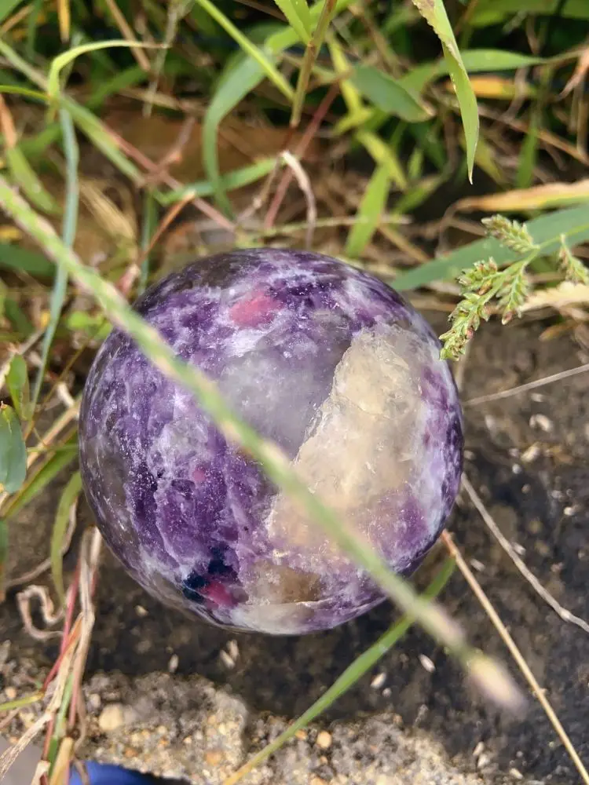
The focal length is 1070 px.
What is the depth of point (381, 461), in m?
0.169
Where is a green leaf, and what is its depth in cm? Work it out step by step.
Position in the image: (67, 241)
Opposite edges: (34, 406), (70, 114)
Apparent size = sqrt((70 - 34)^2 + (406 - 114)^2) = 294 px
Actual size: about 6.1 cm
Depth = focal length * actual size / apparent size = 1070 * 6.1 / 294 = 22.2 cm
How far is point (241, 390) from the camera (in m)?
0.166
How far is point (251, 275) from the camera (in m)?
0.176
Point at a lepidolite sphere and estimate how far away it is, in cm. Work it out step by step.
Position in the image: (299, 400)
Opposite edges: (139, 582), (403, 300)
Apparent size = sqrt((403 - 139)^2 + (582 - 300)^2) = 386 px
Actual size: about 6.2 cm
Depth = focal length * actual size / apparent size = 1070 * 6.2 / 386 = 17.2 cm
